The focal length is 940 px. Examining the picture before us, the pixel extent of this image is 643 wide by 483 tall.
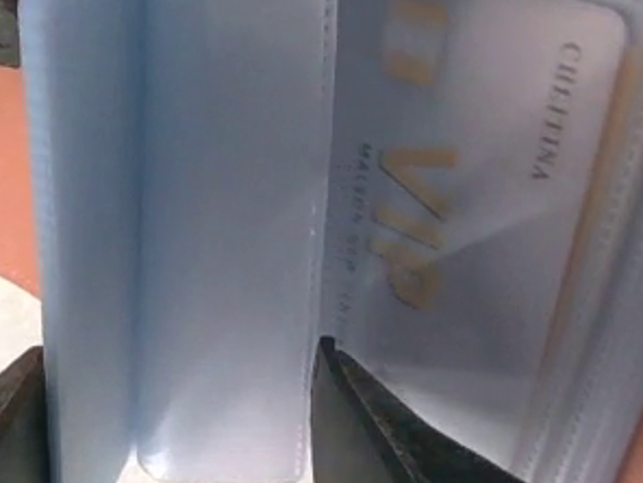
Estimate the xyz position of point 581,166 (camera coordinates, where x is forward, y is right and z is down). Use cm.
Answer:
(12.0, 3.1, -0.9)

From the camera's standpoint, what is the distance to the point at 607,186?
120 millimetres

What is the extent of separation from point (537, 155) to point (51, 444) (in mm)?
73

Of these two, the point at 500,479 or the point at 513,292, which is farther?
the point at 513,292

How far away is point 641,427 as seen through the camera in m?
0.14

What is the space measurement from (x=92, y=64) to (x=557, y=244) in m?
0.06

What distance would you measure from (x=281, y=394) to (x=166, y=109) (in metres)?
0.05

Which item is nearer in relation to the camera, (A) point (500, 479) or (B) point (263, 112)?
(A) point (500, 479)

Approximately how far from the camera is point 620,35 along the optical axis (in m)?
0.11

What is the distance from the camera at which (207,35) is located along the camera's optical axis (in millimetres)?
125

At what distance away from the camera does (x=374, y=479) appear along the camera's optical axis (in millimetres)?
100

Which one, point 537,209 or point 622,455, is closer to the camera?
point 537,209

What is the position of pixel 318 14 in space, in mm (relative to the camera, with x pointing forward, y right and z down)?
(124, -1, -30)

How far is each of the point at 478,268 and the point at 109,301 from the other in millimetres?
52

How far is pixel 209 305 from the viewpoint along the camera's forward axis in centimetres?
14.3

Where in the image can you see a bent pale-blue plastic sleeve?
(220, 194)

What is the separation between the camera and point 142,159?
13.1 cm

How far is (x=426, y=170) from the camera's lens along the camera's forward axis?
5.20 inches
